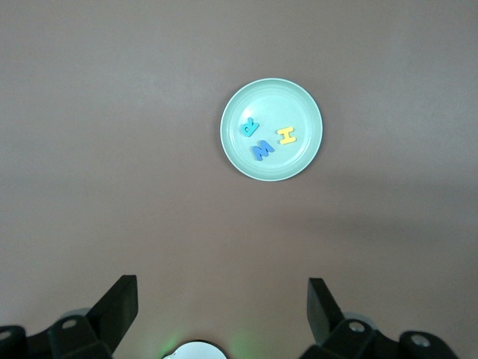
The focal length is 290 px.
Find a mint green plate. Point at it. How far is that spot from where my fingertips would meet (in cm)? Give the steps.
Where the fingertips would meet: at (223, 292), depth: about 16.4 cm
Mint green plate: at (276, 104), depth: about 57.5 cm
Ahead = object depth - fingertip depth = 57.5 - 16.4 = 41.1 cm
Right of the fingertips: about 8.1 cm
Down from the fingertips: about -21.8 cm
Straight-line distance = sqrt(ahead^2 + right^2 + down^2) = sqrt(41.1^2 + 8.1^2 + (-21.8)^2) = 47.2 cm
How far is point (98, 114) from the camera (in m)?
0.61
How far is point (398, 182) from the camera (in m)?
0.60
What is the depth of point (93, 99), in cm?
60.1
